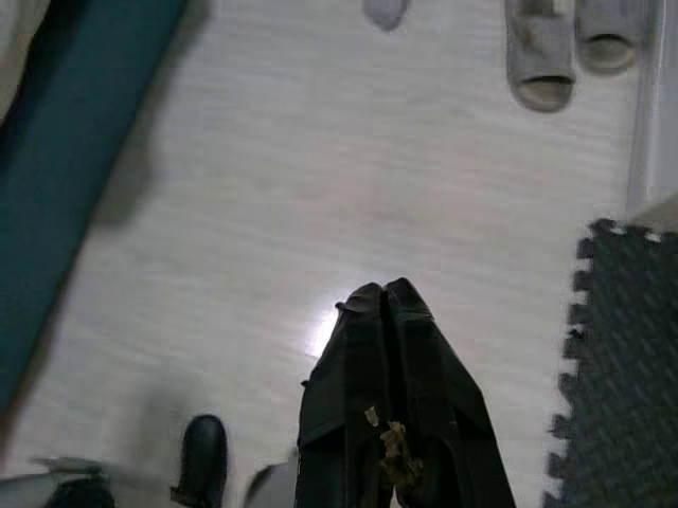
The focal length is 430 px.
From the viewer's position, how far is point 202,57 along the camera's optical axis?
0.89 metres

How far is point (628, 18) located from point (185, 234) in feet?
2.81

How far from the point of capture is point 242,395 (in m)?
0.67

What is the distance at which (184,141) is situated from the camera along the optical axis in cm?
83.8

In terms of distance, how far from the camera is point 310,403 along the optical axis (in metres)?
0.07

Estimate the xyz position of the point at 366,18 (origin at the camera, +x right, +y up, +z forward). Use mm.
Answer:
(54, 465, 869)

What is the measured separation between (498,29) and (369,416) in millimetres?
918

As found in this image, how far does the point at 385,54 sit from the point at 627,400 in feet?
2.33

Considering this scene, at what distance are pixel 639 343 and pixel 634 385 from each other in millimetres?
60

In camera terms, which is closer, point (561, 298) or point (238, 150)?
point (561, 298)

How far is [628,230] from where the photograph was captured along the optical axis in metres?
0.66

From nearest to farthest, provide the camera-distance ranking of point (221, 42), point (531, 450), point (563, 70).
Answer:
point (531, 450), point (563, 70), point (221, 42)

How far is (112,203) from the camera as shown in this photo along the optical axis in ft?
2.72

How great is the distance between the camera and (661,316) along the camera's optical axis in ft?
2.02

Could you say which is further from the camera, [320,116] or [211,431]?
[320,116]

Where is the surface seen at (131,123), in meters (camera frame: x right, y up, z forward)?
(-0.405, 0.243, 0.838)

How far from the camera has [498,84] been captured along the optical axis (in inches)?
30.67

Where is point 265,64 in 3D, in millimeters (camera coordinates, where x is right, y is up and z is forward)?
(-148, 368, 860)

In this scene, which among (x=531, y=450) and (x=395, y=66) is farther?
(x=395, y=66)

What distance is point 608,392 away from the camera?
60.2 cm

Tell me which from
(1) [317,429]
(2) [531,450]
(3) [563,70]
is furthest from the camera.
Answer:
(3) [563,70]

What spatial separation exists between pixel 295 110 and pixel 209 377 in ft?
1.65

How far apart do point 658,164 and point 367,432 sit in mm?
726
